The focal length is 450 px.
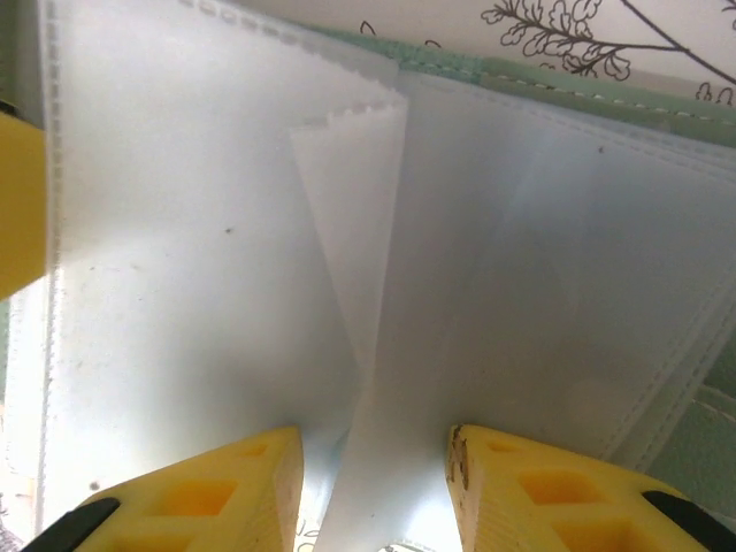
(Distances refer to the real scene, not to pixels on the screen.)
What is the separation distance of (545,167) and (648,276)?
0.026 metres

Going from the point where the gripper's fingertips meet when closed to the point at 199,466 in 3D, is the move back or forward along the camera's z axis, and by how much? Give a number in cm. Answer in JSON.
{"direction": "back", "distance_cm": 2.0}

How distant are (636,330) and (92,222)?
0.366 ft

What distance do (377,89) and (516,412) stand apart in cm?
6.7

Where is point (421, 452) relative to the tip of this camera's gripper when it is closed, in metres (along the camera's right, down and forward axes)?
(0.009, 0.002, 0.001)

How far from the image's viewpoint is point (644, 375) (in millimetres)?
82

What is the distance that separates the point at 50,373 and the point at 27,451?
1.65 inches

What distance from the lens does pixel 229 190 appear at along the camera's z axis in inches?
3.46

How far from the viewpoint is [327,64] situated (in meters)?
0.081

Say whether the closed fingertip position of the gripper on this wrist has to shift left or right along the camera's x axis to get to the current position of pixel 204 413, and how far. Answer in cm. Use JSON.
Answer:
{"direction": "left", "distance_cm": 3.9}

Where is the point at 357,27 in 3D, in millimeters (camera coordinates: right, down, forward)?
(-3, -44, 80)

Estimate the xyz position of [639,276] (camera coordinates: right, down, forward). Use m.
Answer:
(0.047, 0.000, 0.078)

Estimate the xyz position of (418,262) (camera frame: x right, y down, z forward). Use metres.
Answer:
(0.009, -0.002, 0.085)

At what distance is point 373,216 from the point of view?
0.084m

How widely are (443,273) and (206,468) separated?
0.053m

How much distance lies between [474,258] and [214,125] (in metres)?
0.056

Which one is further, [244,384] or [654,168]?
[244,384]

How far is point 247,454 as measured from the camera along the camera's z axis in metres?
0.078

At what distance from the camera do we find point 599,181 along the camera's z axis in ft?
0.247

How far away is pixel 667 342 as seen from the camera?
0.262 ft

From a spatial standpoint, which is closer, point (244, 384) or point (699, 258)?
point (699, 258)

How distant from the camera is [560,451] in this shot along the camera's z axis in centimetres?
7.5

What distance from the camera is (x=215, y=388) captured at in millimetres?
100

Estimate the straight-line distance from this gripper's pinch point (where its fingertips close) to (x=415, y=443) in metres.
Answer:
0.008
